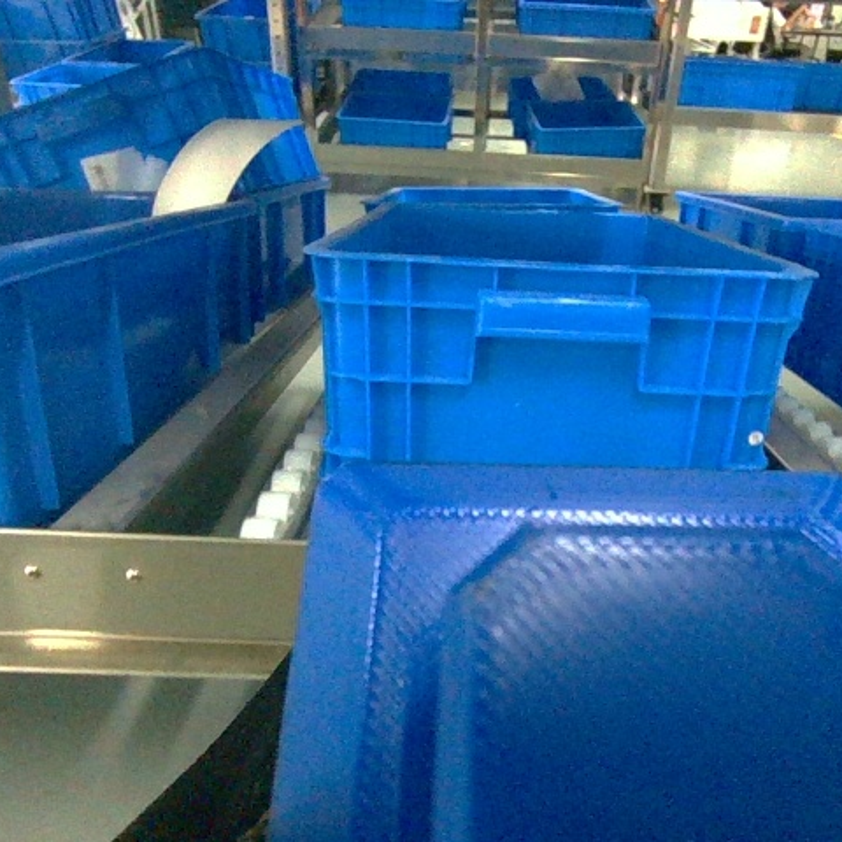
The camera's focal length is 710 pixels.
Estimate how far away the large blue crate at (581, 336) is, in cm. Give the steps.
True size ≈ 29.0 cm
Edges: (325, 332), (786, 340)
Size in pixels = √((786 - 325)² + (340 - 332)²) = 461 px
Depth = focal length × true size / size in pixels = 710 × 29.0 / 461 = 44.7 cm
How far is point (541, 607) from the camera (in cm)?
7.1
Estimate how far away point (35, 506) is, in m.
0.419
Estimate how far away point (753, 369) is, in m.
0.451
